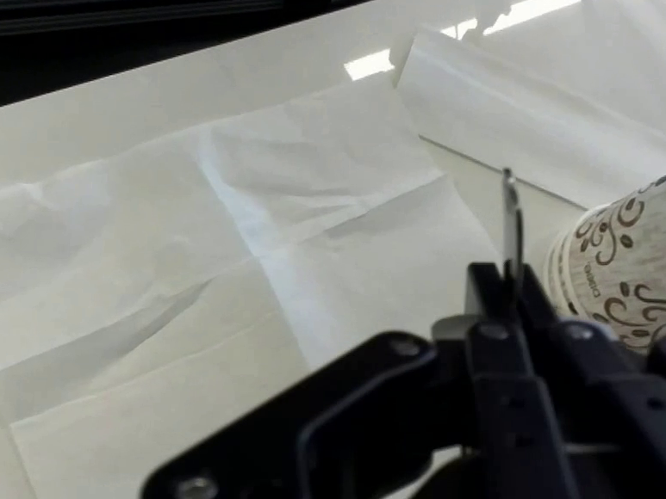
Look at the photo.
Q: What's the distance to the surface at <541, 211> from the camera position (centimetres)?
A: 35.2 cm.
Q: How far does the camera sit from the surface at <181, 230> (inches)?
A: 11.7 in.
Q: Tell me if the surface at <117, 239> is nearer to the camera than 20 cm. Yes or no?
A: No.
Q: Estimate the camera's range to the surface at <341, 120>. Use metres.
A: 0.343 m.
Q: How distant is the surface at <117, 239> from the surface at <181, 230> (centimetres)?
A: 2.7 cm.
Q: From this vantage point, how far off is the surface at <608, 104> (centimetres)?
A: 39.8 cm.
